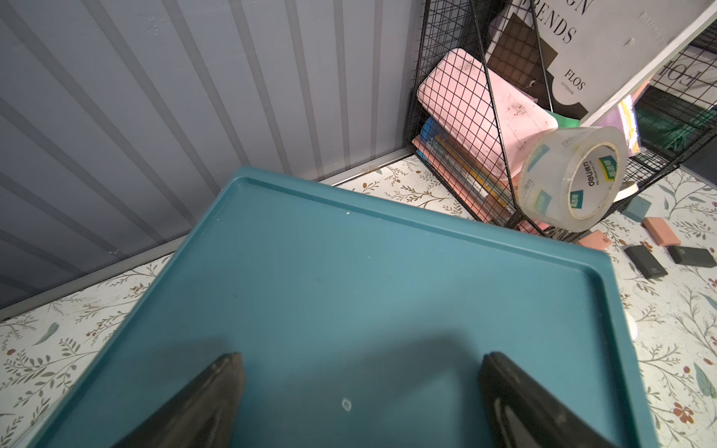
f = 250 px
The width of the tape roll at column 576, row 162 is 11.6 centimetres.
